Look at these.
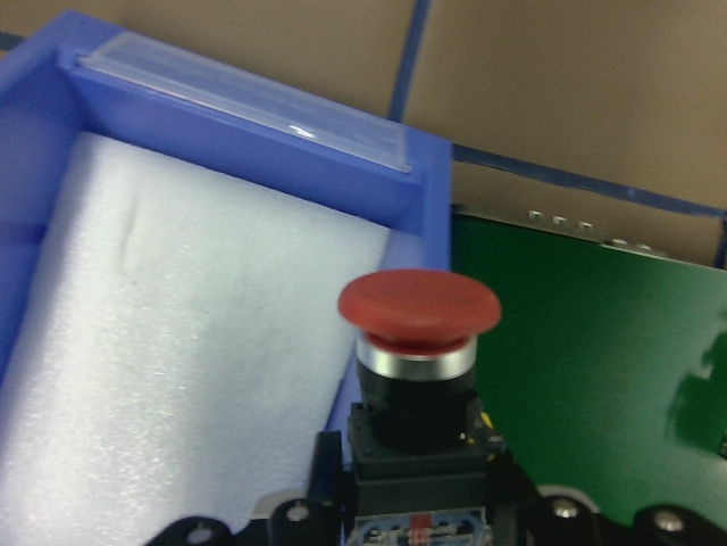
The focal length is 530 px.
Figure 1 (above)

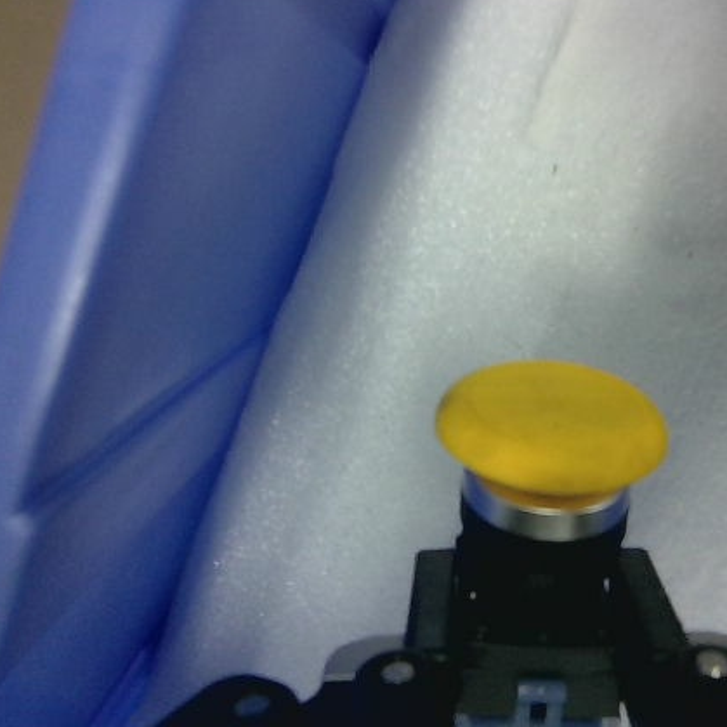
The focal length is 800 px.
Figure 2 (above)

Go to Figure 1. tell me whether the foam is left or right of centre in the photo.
left

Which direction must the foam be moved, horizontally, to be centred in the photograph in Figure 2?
left

